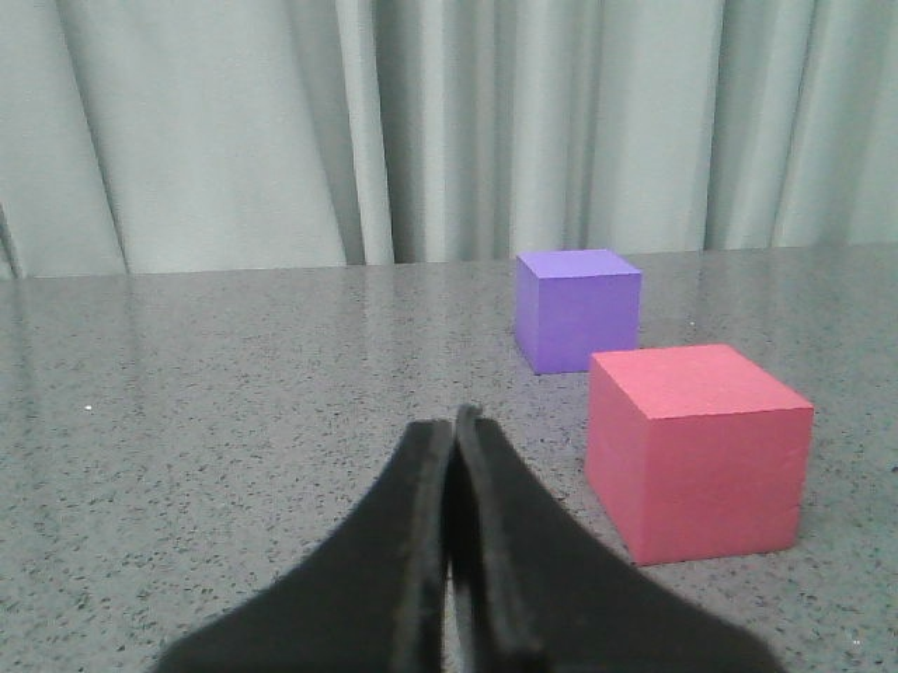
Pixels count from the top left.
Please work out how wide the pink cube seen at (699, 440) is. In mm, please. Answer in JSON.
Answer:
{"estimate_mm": 85}
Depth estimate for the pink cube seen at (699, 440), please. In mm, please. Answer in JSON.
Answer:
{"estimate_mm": 235}
